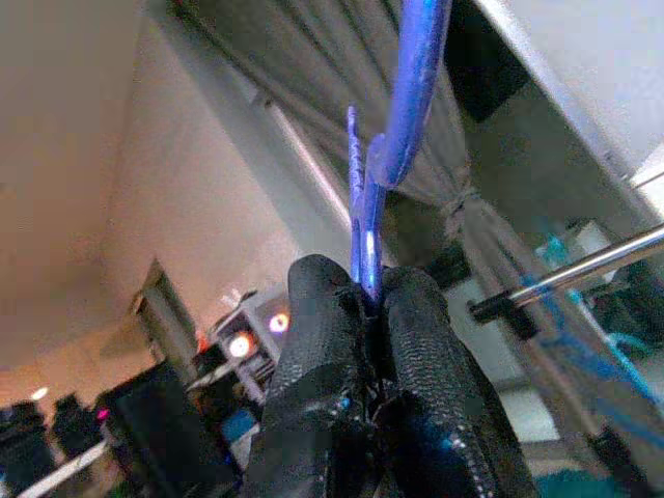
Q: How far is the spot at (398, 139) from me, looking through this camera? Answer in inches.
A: approximately 2.6 inches
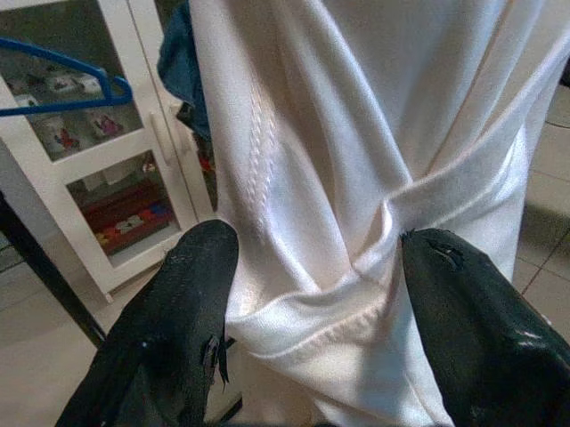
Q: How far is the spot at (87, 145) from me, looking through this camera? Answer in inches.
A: approximately 34.7 inches
